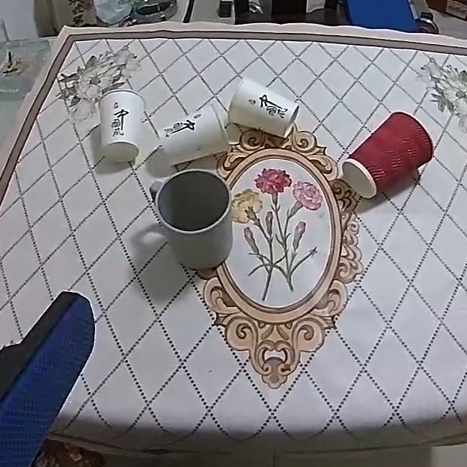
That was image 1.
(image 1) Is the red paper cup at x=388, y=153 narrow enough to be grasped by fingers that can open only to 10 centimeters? Yes
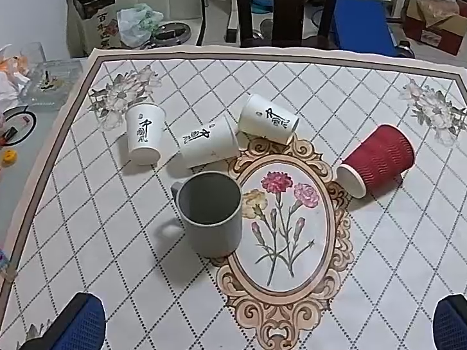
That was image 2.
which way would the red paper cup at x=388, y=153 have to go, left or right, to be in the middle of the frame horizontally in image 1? left
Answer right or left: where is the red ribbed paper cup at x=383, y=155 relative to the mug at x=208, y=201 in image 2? right
